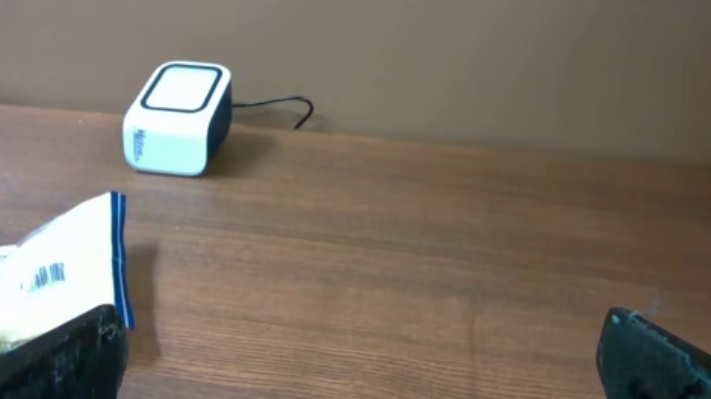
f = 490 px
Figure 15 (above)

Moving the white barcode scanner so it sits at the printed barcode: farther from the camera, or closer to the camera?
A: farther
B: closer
B
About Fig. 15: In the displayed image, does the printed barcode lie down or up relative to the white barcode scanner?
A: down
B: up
A
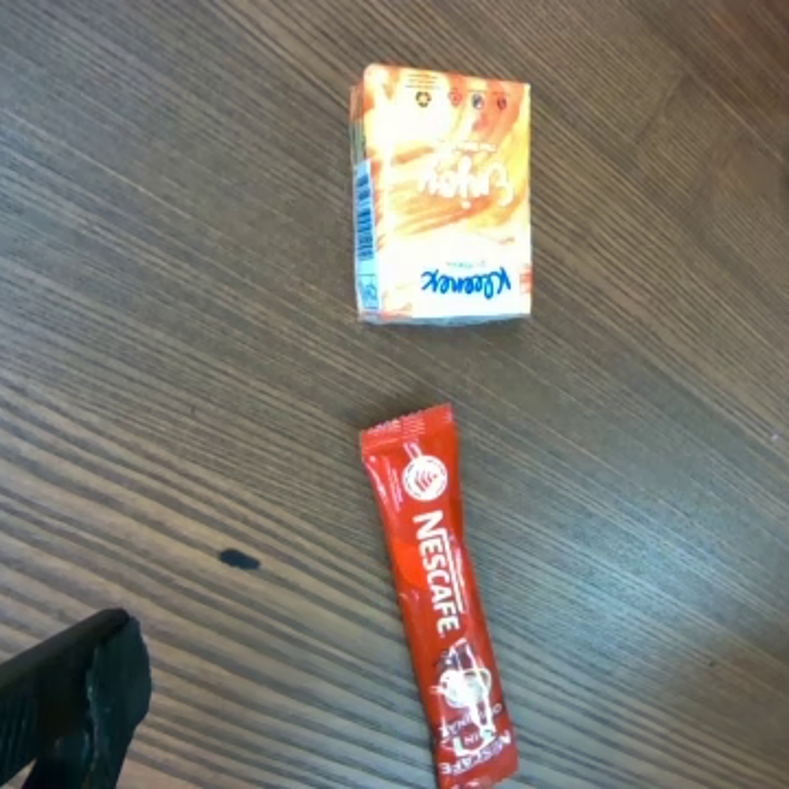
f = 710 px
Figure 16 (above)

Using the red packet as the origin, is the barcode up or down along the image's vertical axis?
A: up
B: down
A
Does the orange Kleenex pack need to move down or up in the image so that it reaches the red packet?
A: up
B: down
B
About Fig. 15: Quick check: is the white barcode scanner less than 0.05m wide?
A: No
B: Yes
A
